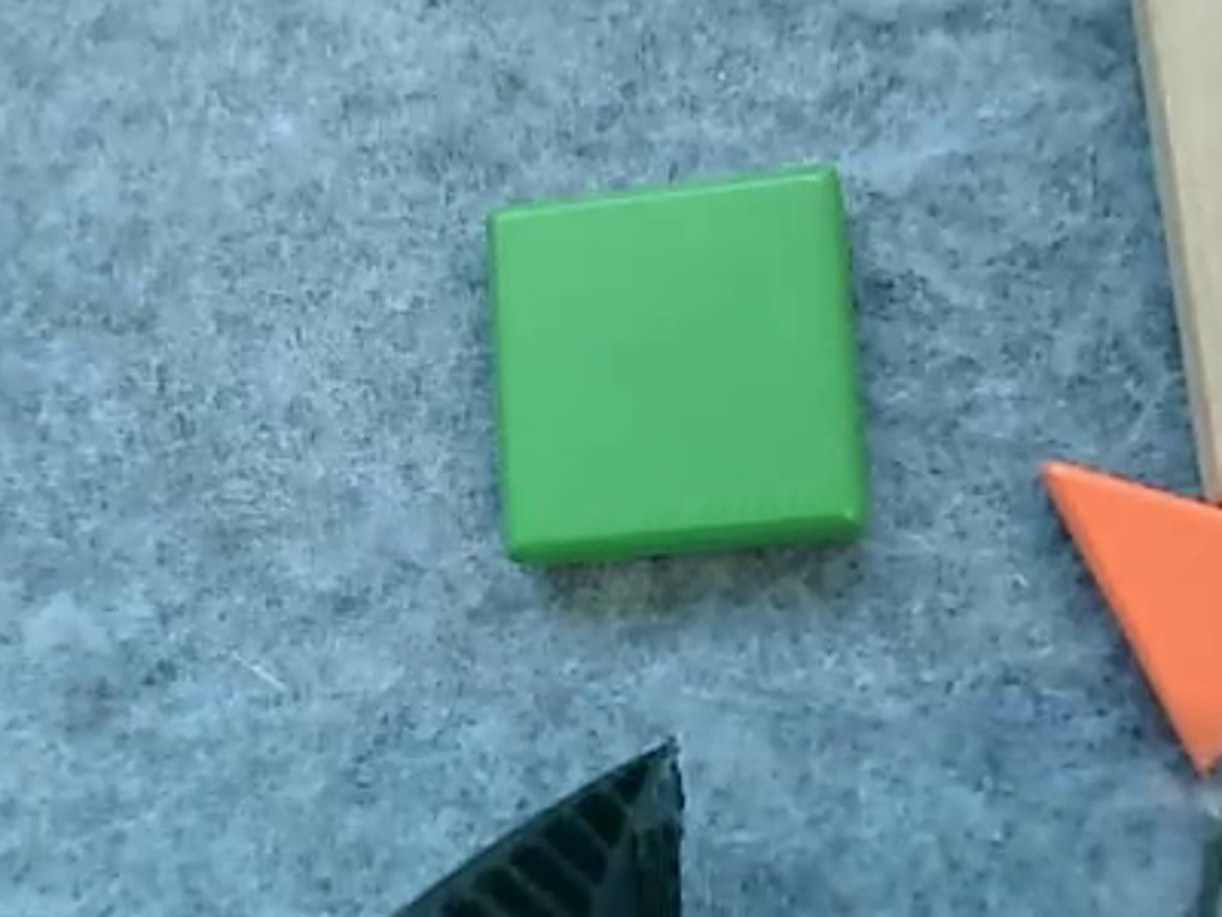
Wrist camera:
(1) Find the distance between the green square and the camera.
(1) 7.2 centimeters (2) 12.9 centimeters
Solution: 2
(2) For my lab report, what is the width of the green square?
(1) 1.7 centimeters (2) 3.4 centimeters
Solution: 2
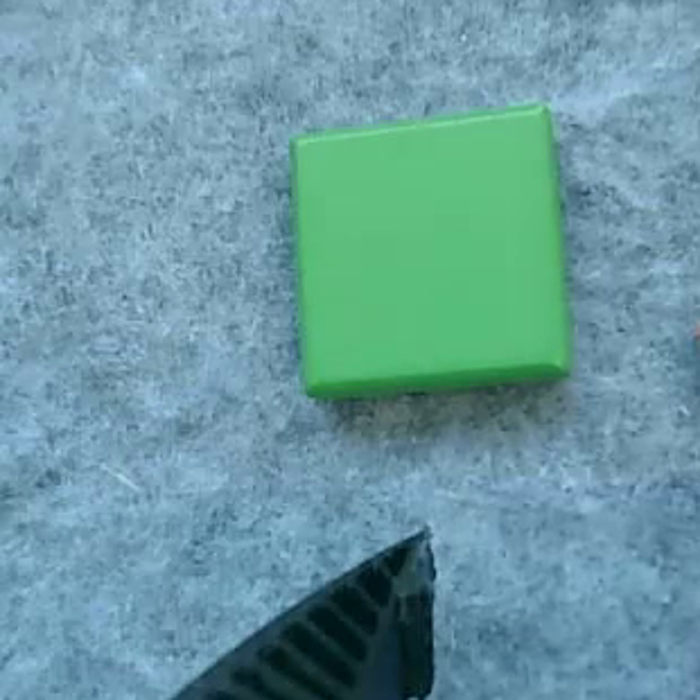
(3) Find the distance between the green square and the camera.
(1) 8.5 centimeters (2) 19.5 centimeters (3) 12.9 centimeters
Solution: 3
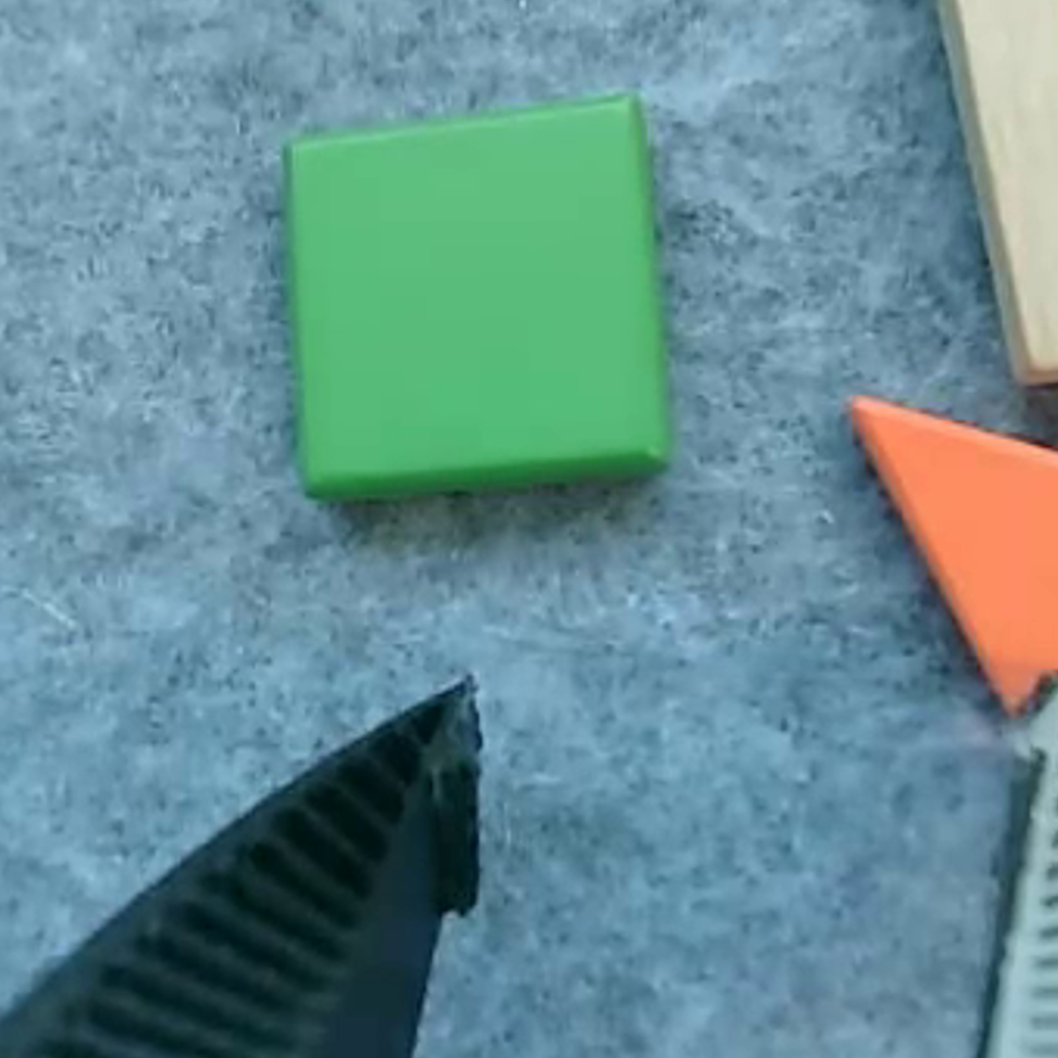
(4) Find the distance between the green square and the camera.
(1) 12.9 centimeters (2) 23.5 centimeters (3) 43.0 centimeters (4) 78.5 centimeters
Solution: 1
